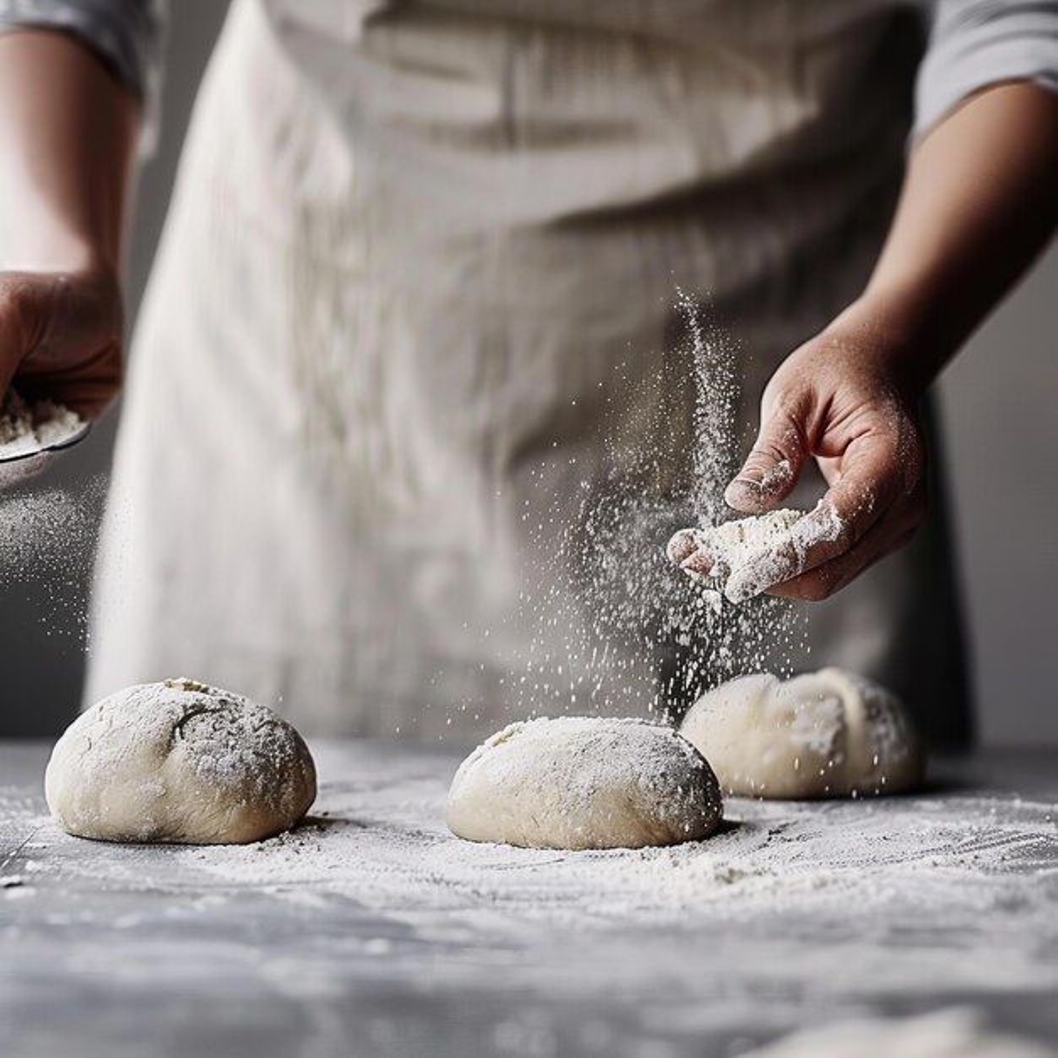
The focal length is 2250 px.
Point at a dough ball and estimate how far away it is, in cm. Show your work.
Position in the image: (583, 785)
Opposite edges: (452, 788), (715, 785)
Span in pixels = sqrt((715 - 452)**2 + (788 - 785)**2) = 263 px
Physical span ~ 10.5 cm
Distance = focal length * physical span / span in pixels = 2250 * 10.5 / 263 = 89.8 cm
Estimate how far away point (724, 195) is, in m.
1.110
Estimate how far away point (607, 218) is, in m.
1.107
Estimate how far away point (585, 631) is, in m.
1.037
